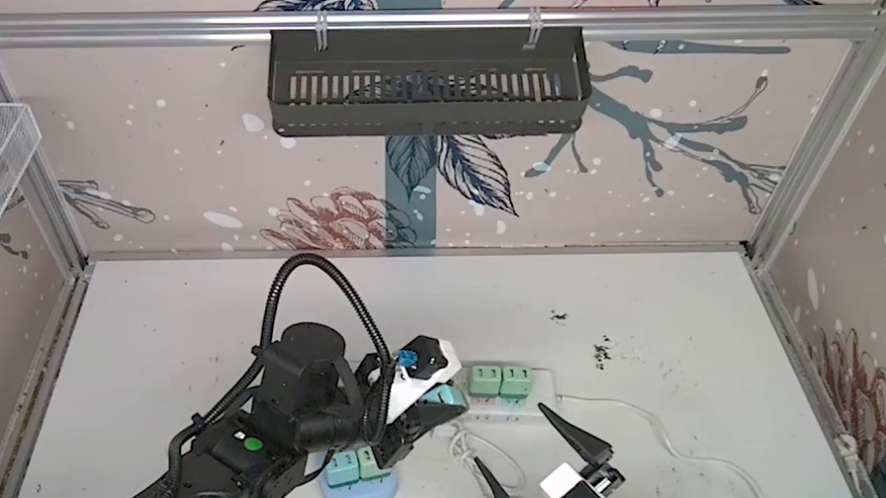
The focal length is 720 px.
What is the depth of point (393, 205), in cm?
121.0
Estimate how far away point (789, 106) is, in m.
1.061
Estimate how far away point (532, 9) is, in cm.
93.0
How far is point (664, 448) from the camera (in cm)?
97.6
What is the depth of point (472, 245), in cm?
126.2
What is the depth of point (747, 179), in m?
1.167
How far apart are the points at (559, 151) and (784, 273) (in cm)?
46.8
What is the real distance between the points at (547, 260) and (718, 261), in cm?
28.7
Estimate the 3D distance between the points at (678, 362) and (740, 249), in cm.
30.9
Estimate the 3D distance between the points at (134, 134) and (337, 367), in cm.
66.5
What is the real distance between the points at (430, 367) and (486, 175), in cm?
61.5
